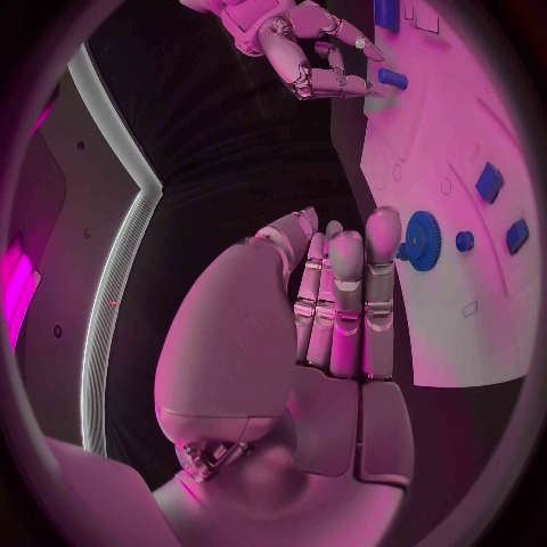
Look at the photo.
depth of the point at (173, 154)
A rough figure will do. Spell it out.

one hundred twelve centimetres

Next, the distance between the point at (344, 141) and the point at (372, 150). A rough figure will do. Spell it out.

twenty centimetres

From the camera, how far is the point at (243, 133)? A rough figure will do. Spell it out.

ninety-nine centimetres

